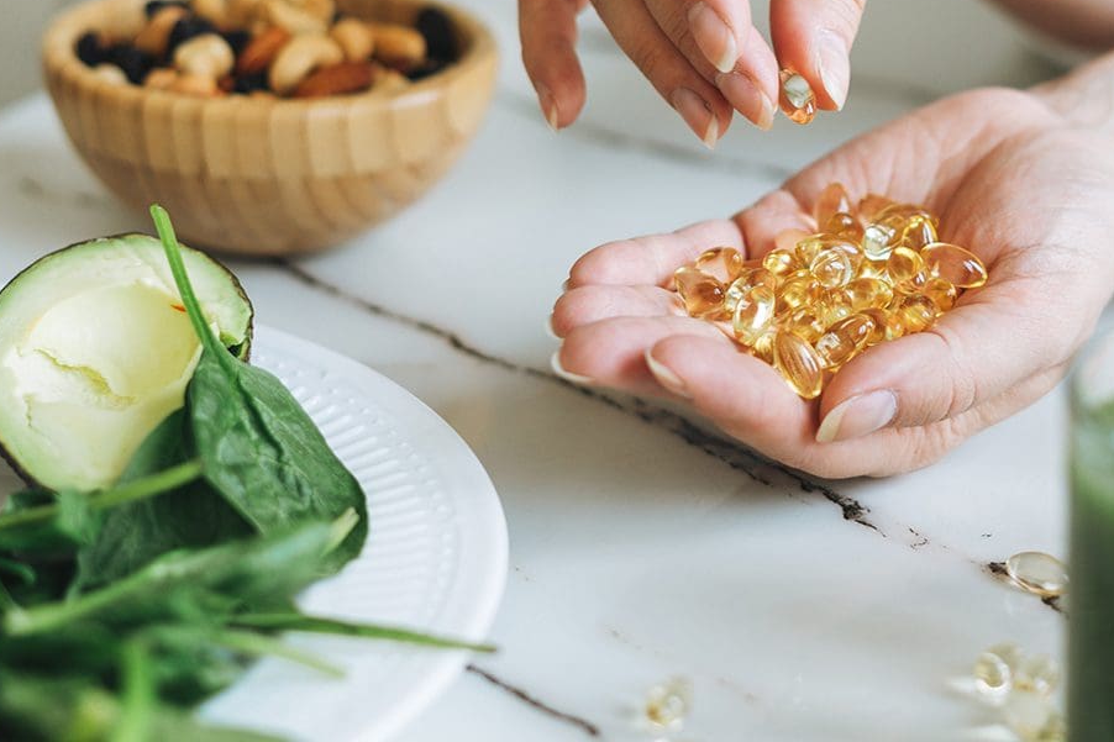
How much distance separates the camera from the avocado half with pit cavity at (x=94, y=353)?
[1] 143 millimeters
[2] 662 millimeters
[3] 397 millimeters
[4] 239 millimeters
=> 2
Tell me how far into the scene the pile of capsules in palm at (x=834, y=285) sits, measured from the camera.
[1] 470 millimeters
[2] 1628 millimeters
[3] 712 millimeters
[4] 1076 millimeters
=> 3
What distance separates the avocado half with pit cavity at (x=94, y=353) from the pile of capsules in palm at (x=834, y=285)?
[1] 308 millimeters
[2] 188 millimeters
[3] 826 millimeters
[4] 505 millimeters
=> 2
